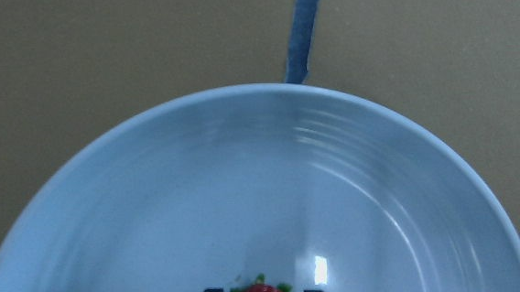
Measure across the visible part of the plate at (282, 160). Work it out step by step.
Physical size: about 15.7 cm
Edges: (36, 195), (493, 195)
Size in pixels = 493 - 36 = 457 px
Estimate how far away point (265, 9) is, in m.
0.168
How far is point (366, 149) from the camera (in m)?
0.162
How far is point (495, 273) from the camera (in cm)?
15.7
